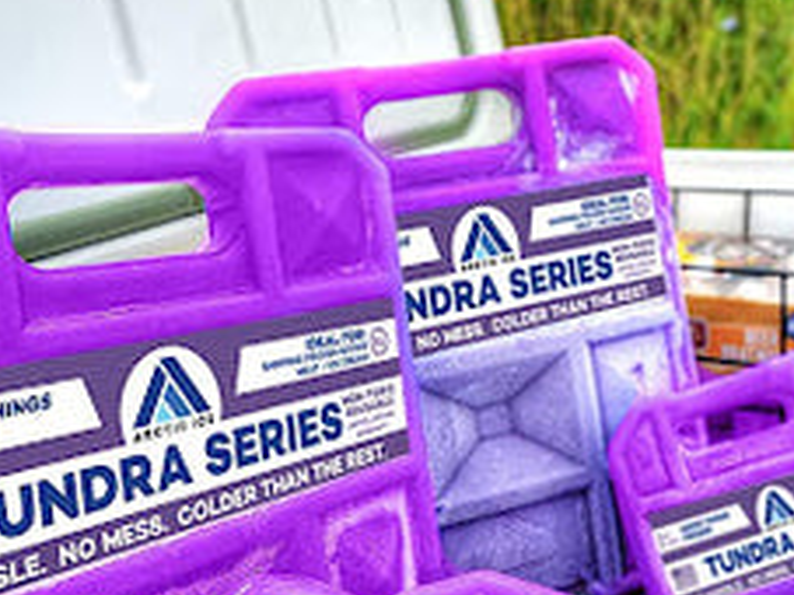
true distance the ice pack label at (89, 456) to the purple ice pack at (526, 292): 238 millimeters
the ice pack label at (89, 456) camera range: 378 millimeters
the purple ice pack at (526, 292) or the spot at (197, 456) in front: The spot at (197, 456)
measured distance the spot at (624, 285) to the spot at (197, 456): 250 millimeters
